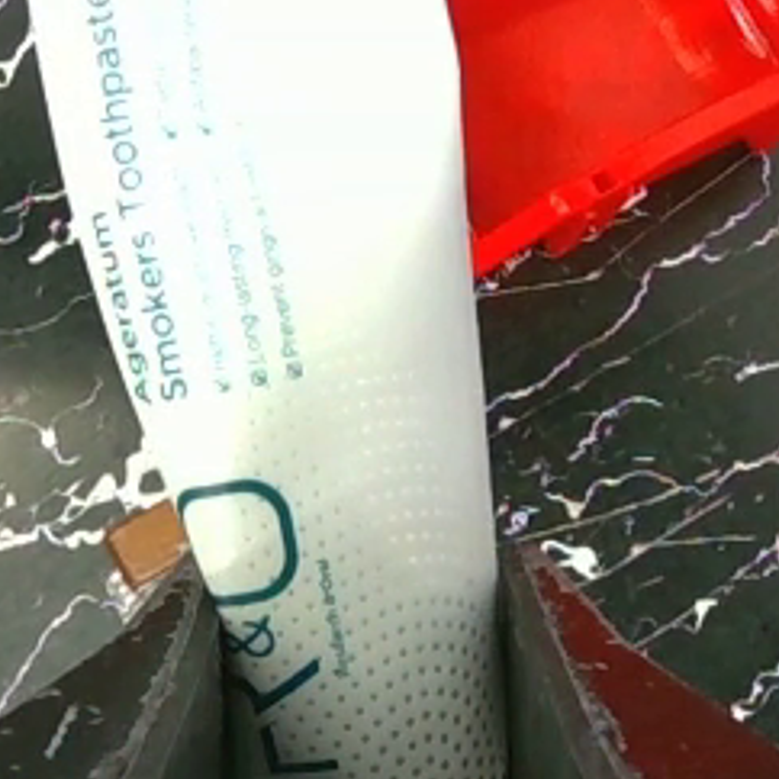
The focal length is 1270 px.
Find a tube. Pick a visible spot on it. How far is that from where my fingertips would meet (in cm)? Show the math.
Where the fingertips would meet: pixel (380, 577), depth: about 14.9 cm
Tube: pixel (272, 272), depth: about 11.2 cm
Forward = object depth - fingertip depth = 11.2 - 14.9 = -3.7 cm
Right of the fingertips: about -0.9 cm
Down from the fingertips: about -3.2 cm
Straight-line distance = sqrt(forward^2 + right^2 + down^2) = sqrt((-3.7)^2 + (-0.9)^2 + (-3.2)^2) = 5.0 cm
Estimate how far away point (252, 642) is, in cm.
11.5
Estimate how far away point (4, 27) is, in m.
0.475
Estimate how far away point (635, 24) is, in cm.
48.6
